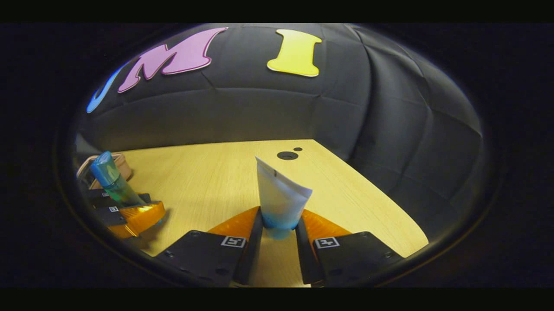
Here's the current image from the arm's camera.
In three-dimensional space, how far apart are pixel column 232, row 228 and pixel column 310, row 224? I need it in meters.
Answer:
Just about 0.064 meters.
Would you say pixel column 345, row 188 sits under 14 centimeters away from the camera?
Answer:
no
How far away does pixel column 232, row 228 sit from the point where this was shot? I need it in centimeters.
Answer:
It's roughly 9.1 centimeters from the lens.
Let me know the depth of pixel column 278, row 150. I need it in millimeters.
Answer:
It's about 394 millimeters away.
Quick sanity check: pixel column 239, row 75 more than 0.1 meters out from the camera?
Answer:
yes
